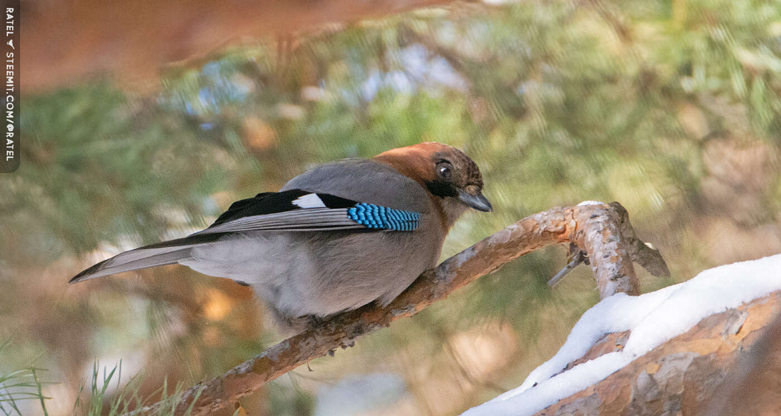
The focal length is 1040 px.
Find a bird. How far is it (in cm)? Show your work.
Position in the image: (329, 232)
Opposite edges: (70, 282), (482, 191)
Apparent span = √((482 - 70)² + (282 - 191)²) = 422 px
True span ≈ 31.0 cm
Distance = focal length × true span / apparent span = 1040 × 31.0 / 422 = 76.4 cm
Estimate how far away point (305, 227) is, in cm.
74.4
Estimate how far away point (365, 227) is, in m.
0.765
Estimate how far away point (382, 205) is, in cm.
77.9
